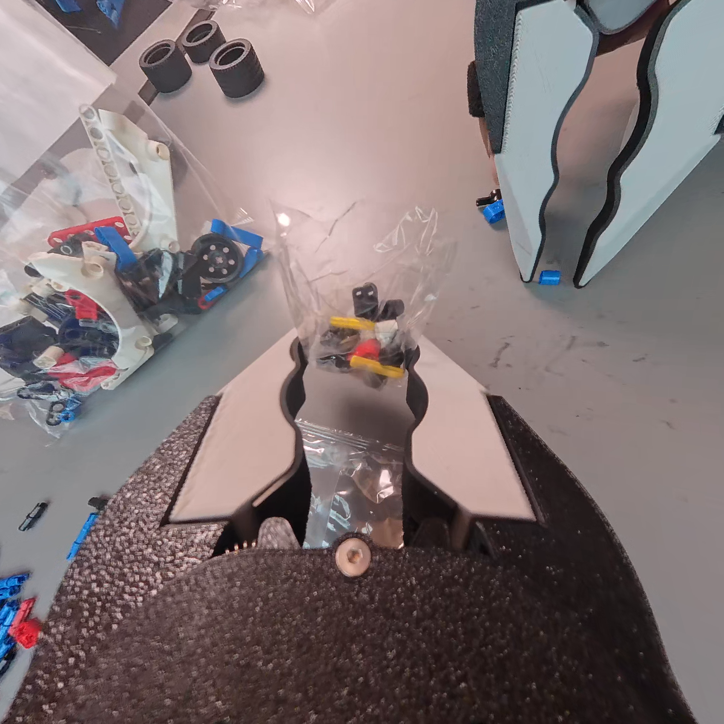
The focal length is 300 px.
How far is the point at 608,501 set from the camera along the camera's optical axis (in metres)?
0.128

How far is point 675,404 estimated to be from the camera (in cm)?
13.4

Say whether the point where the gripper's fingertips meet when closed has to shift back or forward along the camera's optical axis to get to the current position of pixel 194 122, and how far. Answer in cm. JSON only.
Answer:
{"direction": "forward", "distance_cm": 13.6}

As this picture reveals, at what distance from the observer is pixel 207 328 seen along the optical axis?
20.5 cm

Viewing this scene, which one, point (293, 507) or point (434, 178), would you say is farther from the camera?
point (434, 178)

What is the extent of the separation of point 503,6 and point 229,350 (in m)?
0.198

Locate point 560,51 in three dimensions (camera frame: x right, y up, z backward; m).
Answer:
(0.068, 0.107, -0.104)

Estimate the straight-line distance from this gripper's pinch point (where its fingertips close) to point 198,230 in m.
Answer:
0.135

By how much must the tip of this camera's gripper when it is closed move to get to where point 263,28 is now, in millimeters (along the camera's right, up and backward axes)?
(-103, 335, -165)

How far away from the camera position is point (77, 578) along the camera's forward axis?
0.171 feet

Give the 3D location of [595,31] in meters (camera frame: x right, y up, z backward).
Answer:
(0.076, 0.108, -0.099)

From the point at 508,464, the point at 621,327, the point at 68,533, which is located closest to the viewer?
the point at 508,464

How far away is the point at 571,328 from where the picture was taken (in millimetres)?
154

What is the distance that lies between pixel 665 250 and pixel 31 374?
352 millimetres

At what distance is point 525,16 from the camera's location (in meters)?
0.102

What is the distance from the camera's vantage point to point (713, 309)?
5.62 inches

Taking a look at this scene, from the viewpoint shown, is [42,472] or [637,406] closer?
[637,406]

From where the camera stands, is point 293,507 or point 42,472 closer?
point 293,507

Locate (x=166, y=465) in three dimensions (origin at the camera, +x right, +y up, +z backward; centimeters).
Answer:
(-4.6, -2.4, -7.2)

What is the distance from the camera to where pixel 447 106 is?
223 millimetres

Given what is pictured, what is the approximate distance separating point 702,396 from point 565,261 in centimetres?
8.7

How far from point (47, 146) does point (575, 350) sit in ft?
0.933

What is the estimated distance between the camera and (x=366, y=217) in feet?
0.681

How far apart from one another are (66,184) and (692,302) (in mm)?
328

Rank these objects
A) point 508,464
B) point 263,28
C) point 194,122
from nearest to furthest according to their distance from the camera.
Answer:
point 508,464, point 194,122, point 263,28

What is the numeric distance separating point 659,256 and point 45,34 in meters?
0.300

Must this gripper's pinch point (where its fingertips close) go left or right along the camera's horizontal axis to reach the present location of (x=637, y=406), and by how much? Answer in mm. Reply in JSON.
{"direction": "right", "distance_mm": 124}
